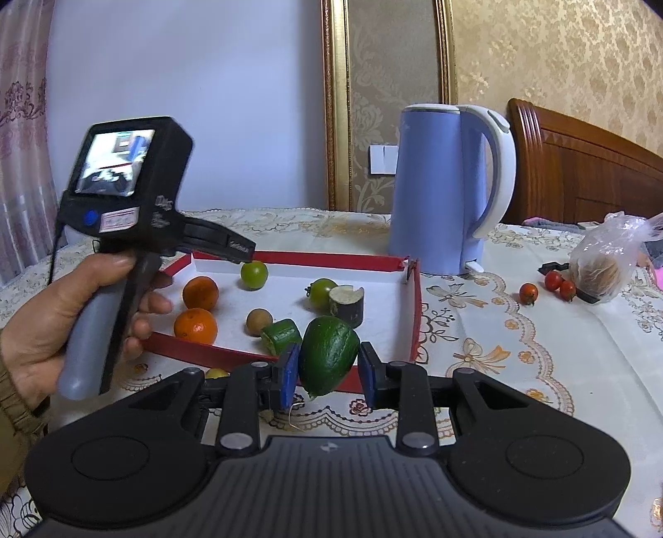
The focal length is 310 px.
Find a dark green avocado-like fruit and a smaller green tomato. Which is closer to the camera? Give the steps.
Dark green avocado-like fruit: pixel (329, 354), depth ~ 13.1 cm
Smaller green tomato: pixel (321, 292), depth ~ 32.3 cm
Comparison: 13.1 < 32.3
Closer to the camera: dark green avocado-like fruit
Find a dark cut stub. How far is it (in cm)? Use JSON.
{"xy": [347, 304], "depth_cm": 29.2}
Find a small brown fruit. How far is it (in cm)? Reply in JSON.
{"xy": [260, 321], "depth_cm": 29.4}
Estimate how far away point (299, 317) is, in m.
0.328
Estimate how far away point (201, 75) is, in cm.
83.2
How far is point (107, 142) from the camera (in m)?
0.147
